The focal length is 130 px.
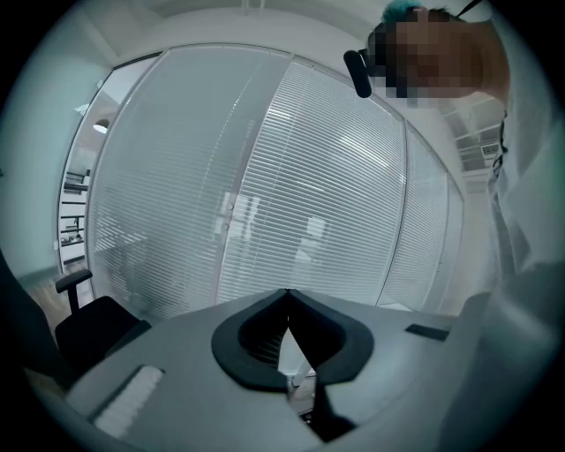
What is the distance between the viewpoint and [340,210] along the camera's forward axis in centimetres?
68.6

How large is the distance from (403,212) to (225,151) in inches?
47.10

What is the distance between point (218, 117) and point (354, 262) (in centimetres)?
110.4

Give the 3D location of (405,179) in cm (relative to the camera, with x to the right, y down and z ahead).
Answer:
(91.5, -34.1, 77.1)

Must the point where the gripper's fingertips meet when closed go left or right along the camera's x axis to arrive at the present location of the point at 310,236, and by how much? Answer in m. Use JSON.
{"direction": "right", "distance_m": 0.123}

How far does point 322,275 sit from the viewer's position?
69.1 cm

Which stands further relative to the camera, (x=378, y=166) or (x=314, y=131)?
(x=378, y=166)

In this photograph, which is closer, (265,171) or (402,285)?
(265,171)

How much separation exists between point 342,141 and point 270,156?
0.443m

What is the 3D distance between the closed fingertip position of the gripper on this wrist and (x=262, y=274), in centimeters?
57.2

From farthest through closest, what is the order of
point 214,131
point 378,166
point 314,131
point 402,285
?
point 402,285
point 378,166
point 314,131
point 214,131

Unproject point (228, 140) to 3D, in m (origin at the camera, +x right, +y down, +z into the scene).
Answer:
(-0.276, -0.412, 0.562)

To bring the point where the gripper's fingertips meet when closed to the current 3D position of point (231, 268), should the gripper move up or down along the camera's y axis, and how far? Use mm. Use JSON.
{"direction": "down", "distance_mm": 161}

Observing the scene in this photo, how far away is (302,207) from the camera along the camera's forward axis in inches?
25.55

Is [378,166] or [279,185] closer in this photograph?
[279,185]

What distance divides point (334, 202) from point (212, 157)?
2.148 feet

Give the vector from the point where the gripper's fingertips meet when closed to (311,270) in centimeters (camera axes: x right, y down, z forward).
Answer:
(13.4, 19.1, 56.7)

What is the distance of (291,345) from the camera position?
67.8 cm

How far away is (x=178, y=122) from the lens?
1.609 ft

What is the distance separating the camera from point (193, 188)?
545 mm

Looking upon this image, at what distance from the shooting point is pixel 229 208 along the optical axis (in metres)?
0.584

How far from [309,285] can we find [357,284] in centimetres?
32.9

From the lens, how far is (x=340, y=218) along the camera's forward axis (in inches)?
27.10

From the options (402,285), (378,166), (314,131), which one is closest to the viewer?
(314,131)

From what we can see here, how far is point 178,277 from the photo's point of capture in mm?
545

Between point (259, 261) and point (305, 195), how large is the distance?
0.400 m

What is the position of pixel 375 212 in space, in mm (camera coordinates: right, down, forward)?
(565, -77, 730)
